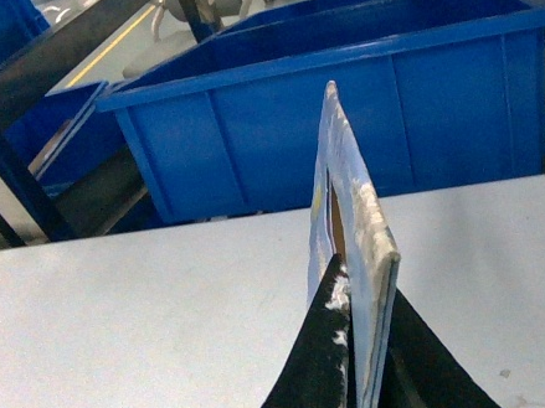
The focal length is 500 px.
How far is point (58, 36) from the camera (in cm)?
73.3
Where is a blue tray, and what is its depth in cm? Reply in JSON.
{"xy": [437, 67], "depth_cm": 46.1}
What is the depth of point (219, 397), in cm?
34.2
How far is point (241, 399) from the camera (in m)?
0.335
